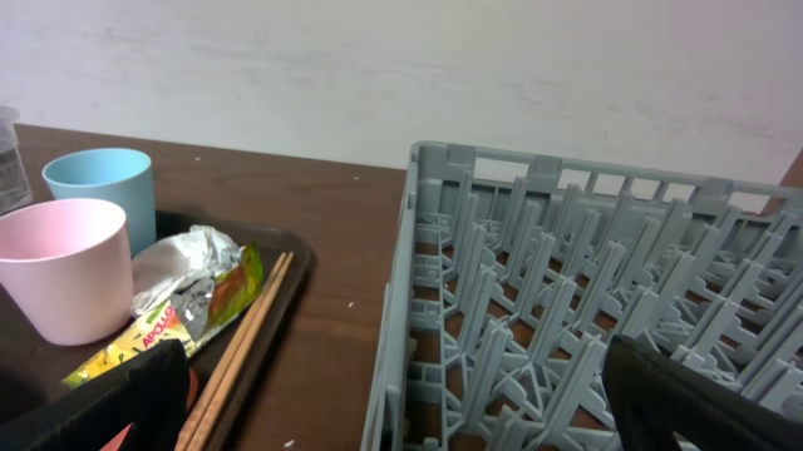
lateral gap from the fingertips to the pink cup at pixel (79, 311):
0.20 m left
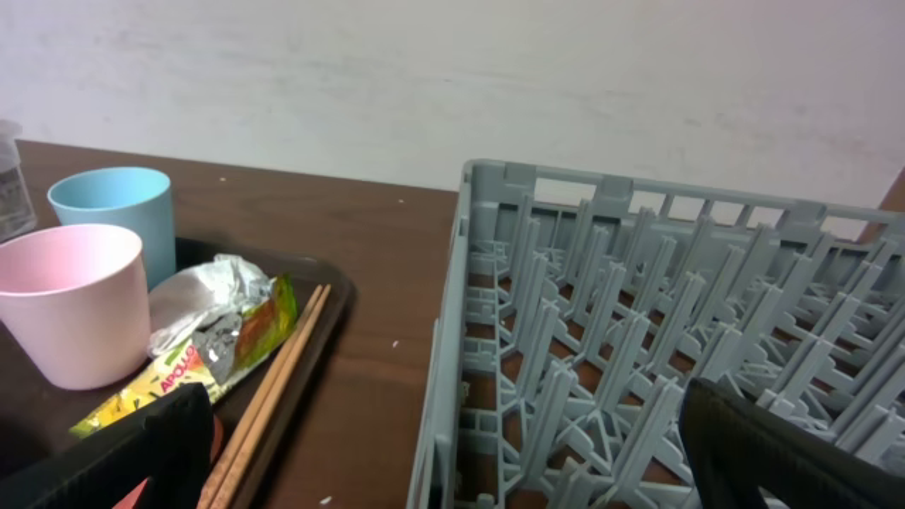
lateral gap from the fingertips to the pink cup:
0.20 m left
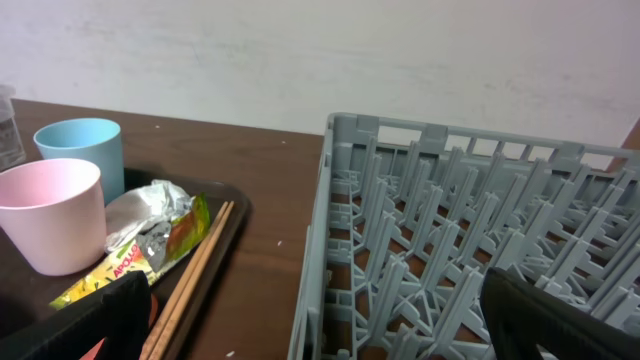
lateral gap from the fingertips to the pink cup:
0.20 m left
